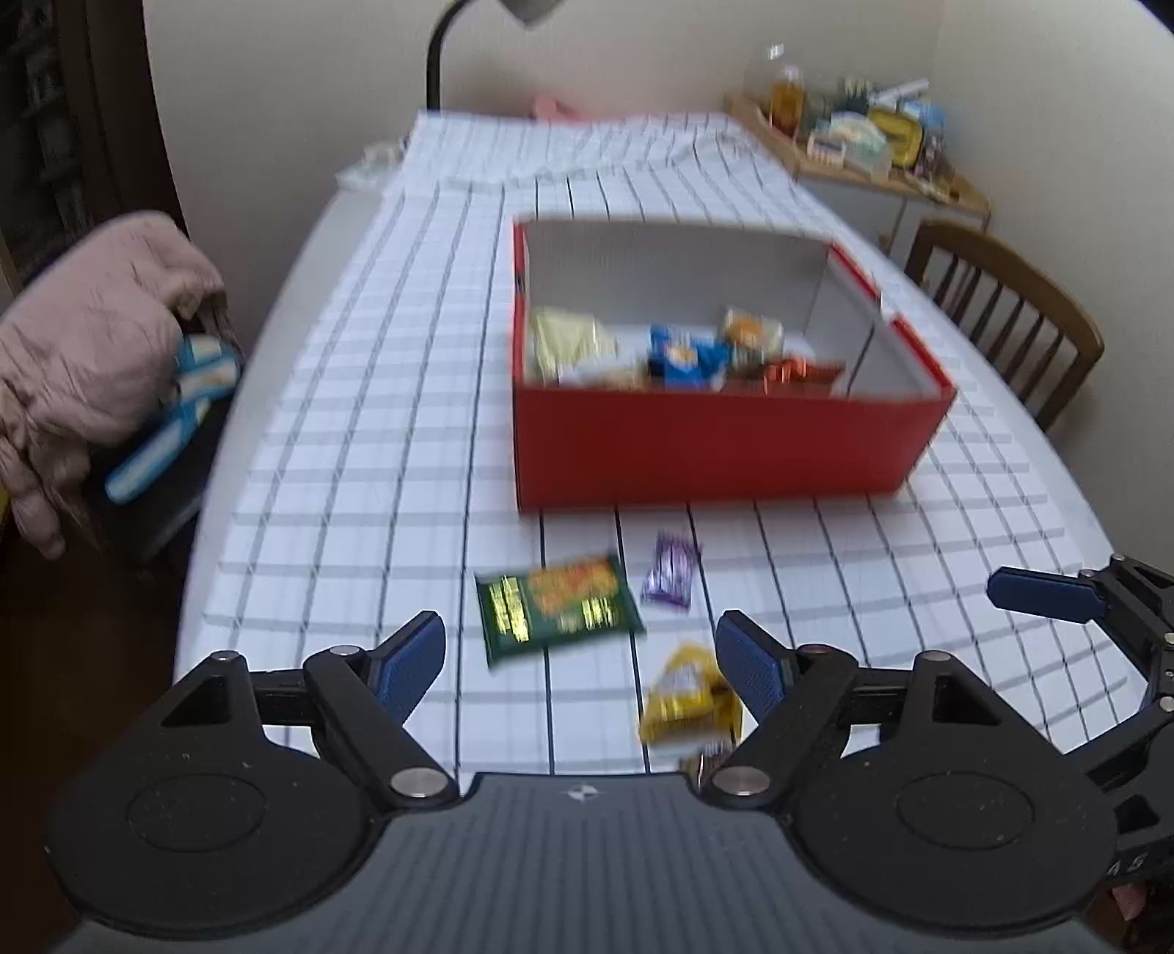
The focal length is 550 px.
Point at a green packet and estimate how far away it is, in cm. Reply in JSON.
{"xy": [558, 610], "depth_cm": 29.0}
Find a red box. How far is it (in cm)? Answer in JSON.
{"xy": [720, 448], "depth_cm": 30.6}
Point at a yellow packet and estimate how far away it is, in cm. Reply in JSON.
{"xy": [687, 698], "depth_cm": 23.8}
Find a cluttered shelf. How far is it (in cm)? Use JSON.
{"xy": [866, 140], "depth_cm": 83.8}
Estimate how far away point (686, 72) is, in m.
0.93
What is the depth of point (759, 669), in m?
0.11
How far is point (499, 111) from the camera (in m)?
0.95
